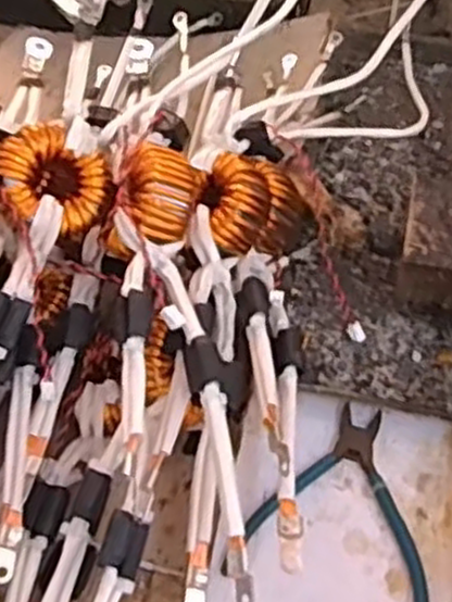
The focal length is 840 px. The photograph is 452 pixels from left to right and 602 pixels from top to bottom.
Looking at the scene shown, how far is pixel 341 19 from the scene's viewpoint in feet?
2.834

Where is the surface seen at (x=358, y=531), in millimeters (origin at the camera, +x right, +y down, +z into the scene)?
(85, 148, 548)

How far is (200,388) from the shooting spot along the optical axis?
19.62 inches

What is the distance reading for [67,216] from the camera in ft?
1.841

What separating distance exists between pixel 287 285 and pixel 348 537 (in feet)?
0.650

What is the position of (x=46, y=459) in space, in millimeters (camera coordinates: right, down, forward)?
(-118, 103, 559)

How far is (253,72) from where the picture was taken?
778 millimetres

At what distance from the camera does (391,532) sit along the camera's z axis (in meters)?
0.548

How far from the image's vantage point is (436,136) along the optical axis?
0.751 metres

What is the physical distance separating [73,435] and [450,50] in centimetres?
51.7

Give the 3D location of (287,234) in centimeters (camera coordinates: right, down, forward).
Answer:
(4.7, -5.1, 64.0)

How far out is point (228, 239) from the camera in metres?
0.579

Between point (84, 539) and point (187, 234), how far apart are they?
0.682 feet

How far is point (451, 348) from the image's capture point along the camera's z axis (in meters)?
0.621

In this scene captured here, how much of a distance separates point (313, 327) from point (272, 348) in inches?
3.75

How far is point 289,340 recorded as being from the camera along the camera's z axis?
569mm
